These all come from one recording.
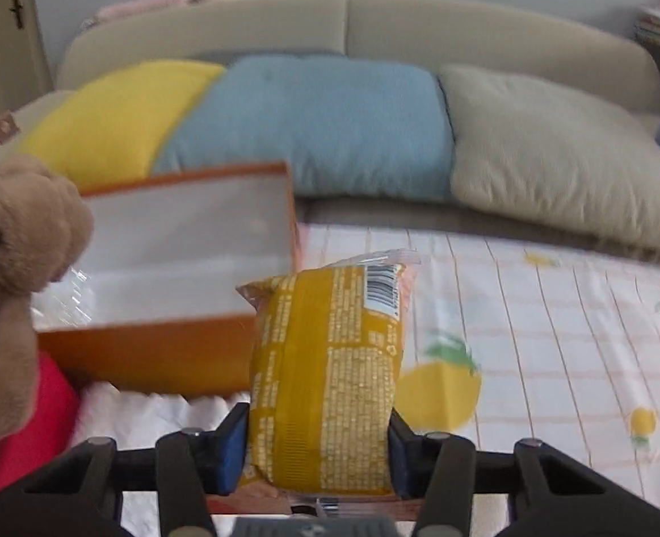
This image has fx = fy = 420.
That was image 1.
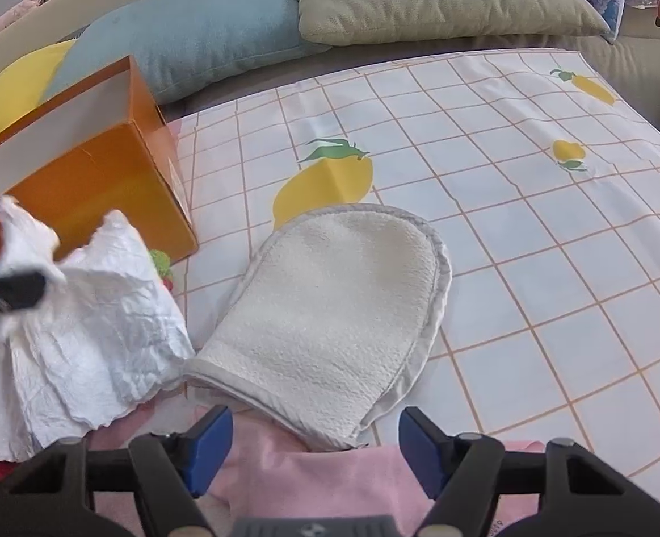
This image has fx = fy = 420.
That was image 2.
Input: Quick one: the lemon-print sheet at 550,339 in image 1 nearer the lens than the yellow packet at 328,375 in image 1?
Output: no
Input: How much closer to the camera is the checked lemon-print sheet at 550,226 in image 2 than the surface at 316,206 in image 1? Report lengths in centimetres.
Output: 32.0 centimeters
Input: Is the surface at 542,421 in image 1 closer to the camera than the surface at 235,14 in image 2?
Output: yes
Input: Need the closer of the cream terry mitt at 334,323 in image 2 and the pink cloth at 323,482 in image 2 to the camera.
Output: the pink cloth
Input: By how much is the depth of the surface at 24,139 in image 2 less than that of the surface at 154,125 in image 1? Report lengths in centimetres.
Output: 24.8 centimeters
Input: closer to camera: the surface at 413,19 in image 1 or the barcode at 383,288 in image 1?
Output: the barcode at 383,288 in image 1
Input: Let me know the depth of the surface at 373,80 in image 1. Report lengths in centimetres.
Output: 63.1 centimeters
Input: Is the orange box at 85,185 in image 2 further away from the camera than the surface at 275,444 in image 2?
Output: yes
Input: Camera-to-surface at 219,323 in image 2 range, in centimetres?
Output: 23.8 centimeters
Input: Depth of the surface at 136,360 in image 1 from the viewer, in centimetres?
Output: 25.2 centimeters
